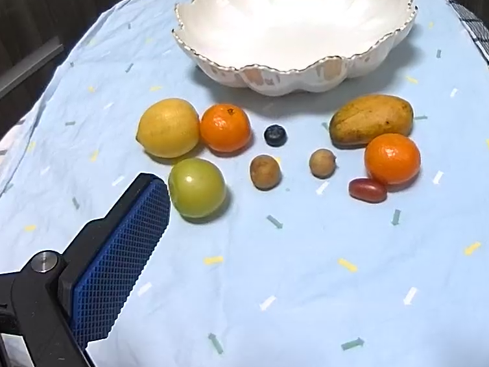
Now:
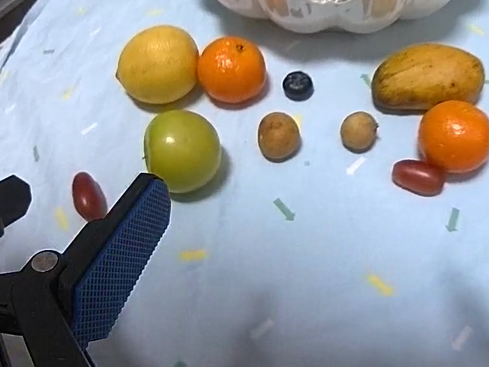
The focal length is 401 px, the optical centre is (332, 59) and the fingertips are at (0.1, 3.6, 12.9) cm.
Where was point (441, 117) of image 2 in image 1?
[377, 146]
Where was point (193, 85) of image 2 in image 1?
[197, 141]
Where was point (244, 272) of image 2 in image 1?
[250, 267]
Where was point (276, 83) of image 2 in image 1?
[259, 135]
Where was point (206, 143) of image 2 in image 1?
[215, 180]
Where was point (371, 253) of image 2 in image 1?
[340, 245]
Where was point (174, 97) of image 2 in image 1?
[184, 151]
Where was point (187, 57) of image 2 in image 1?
[192, 121]
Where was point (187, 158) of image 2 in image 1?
[203, 191]
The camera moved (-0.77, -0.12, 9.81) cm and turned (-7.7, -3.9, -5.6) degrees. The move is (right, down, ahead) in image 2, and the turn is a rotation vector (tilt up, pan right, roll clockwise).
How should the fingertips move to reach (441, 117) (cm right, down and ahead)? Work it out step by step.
In image 1: (377, 146)
Lens distortion: too large to triangulate
Depth ≈ 21.9 cm
Right of the camera ≈ 6.1 cm
Down from the camera ≈ 3.3 cm
From the fingertips = (right, down, depth) - fingertips = (6.1, 3.3, 21.9) - (0.1, 3.6, 12.9) = (6.0, -0.3, 9.0) cm
Between the fingers? no
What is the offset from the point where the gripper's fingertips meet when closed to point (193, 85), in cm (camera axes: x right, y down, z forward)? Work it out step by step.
In image 1: (197, 141)
Lens distortion: too large to triangulate
Depth ≈ 26.6 cm
Right of the camera ≈ -9.7 cm
Down from the camera ≈ 1.8 cm
From the fingertips = (right, down, depth) - fingertips = (-9.7, 1.8, 26.6) - (0.1, 3.6, 12.9) = (-9.8, -1.8, 13.7) cm
Between the fingers? no
